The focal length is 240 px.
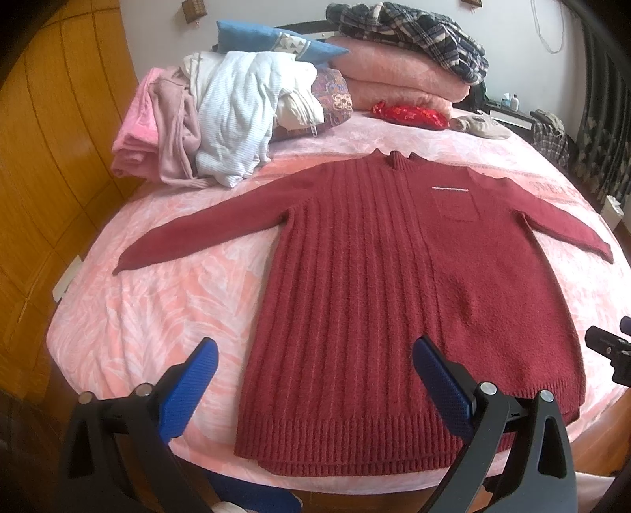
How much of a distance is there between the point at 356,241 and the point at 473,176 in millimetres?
360

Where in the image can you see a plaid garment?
(414, 31)

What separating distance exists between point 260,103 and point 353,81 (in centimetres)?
55.8

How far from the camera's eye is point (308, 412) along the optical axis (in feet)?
0.706

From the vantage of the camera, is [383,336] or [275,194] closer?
[383,336]

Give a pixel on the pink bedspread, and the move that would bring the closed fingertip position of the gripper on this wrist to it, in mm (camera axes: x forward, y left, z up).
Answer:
(165, 315), offset (200, 237, -41)

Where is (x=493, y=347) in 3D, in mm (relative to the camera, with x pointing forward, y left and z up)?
(231, -225, -100)

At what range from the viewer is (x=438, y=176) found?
1.493ft

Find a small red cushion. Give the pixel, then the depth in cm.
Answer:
(410, 115), 71.0 cm

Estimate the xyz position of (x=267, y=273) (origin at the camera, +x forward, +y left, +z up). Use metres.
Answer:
(0.362, 0.071, -0.008)

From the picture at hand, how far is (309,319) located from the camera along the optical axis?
0.291 metres

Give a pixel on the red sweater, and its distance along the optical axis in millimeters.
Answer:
[394,299], 294 millimeters

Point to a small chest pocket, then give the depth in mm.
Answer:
(453, 203), 400 mm

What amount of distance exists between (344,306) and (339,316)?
0.050 ft

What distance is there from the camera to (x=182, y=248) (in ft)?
1.381

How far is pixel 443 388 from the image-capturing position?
0.244 ft

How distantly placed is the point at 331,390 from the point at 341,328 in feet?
0.249

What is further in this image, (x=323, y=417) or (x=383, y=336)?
(x=383, y=336)

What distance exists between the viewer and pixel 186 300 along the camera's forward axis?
34.5cm

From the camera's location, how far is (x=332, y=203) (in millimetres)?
428

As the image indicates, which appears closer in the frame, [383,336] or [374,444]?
[374,444]

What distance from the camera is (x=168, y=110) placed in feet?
1.567
